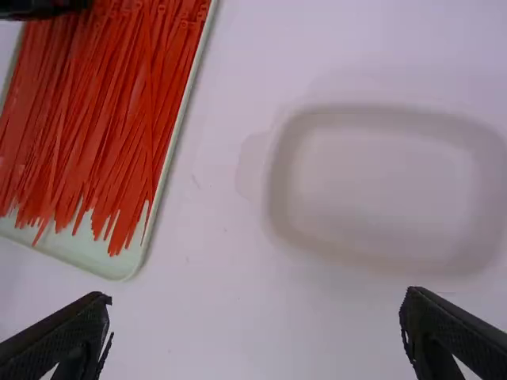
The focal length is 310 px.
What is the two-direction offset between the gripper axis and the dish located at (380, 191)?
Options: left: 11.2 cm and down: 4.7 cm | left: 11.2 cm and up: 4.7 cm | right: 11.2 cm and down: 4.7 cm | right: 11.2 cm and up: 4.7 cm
right: 11.2 cm and down: 4.7 cm
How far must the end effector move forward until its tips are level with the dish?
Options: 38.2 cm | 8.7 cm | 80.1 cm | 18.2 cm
18.2 cm
